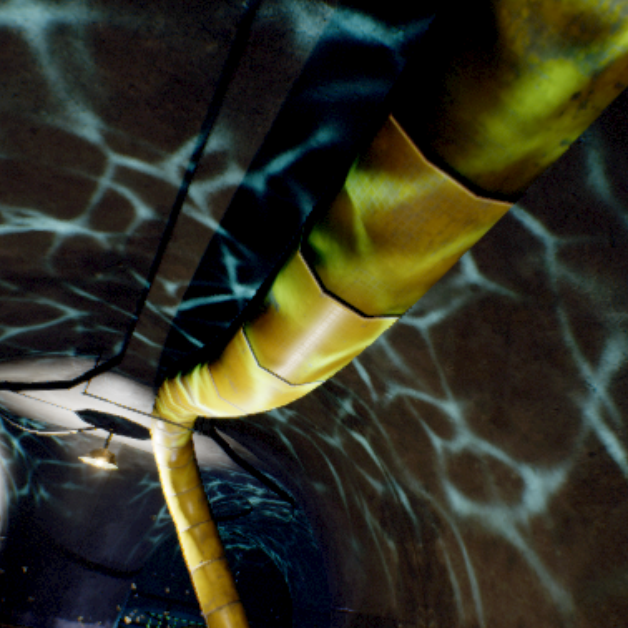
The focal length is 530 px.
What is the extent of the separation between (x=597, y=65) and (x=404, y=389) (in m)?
2.42

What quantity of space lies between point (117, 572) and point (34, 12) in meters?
8.66

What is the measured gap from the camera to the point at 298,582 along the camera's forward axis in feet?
41.5

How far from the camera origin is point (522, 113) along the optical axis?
46.2 inches

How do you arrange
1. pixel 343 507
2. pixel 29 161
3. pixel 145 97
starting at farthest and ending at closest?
pixel 343 507
pixel 29 161
pixel 145 97

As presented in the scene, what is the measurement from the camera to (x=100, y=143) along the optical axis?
241 cm

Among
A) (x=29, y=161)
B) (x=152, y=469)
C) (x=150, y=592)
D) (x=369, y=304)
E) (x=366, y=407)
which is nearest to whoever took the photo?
(x=369, y=304)

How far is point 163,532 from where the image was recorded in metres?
9.00

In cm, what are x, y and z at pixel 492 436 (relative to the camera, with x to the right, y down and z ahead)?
(101, 70, 292)

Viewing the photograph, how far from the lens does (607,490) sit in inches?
94.9

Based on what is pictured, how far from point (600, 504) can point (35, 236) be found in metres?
3.21

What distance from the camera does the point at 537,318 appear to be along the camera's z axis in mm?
2431

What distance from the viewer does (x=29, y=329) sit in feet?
13.2

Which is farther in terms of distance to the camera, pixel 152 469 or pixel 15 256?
pixel 152 469

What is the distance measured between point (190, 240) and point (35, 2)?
120cm

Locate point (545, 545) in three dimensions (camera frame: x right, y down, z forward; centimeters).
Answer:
(126, 127, 272)

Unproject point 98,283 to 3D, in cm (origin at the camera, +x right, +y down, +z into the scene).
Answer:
(-140, -17, 354)

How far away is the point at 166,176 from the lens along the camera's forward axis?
103 inches

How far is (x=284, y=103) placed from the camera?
6.64ft

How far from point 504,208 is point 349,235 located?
0.40 metres

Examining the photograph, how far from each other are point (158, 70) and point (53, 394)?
4798 millimetres

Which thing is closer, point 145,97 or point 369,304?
point 369,304

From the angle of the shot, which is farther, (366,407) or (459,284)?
(366,407)
